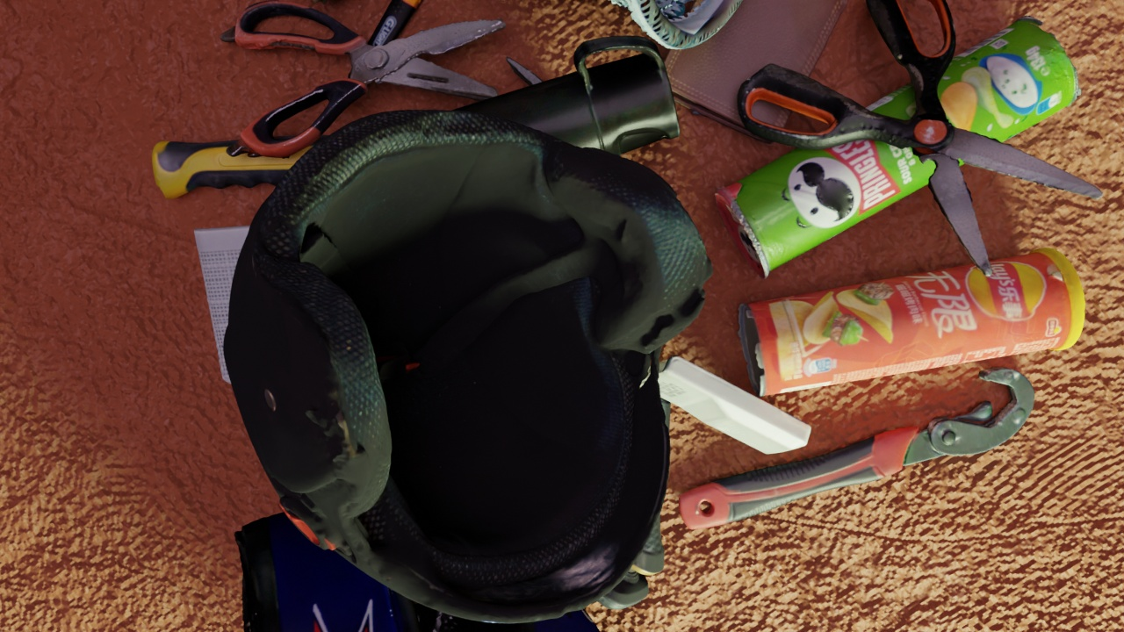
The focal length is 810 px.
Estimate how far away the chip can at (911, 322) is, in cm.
56.8
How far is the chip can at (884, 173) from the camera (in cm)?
55.7
